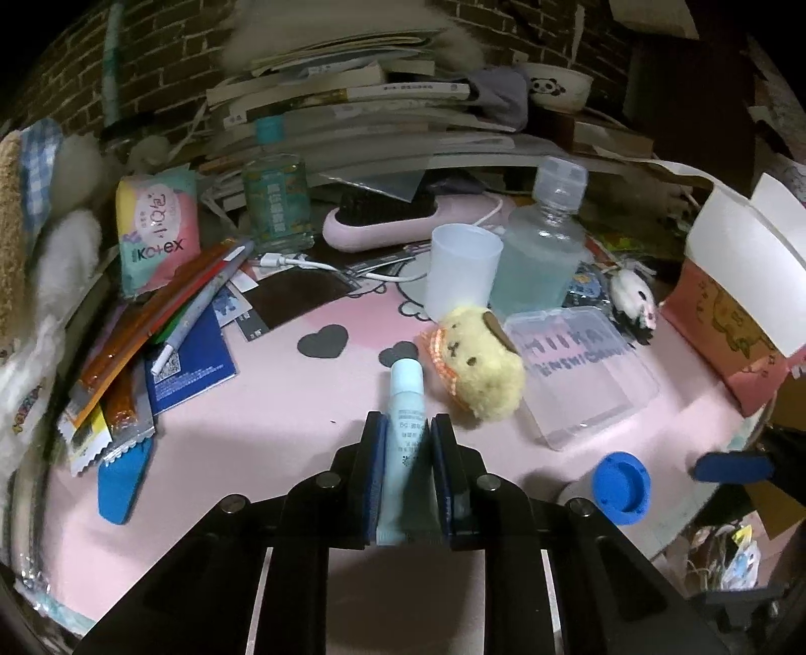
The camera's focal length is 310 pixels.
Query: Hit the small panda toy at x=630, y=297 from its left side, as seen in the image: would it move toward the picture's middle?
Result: No.
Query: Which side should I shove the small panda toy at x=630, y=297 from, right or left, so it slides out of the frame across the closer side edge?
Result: Left.
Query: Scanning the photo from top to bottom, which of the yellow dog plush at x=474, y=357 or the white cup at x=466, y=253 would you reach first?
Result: The white cup.
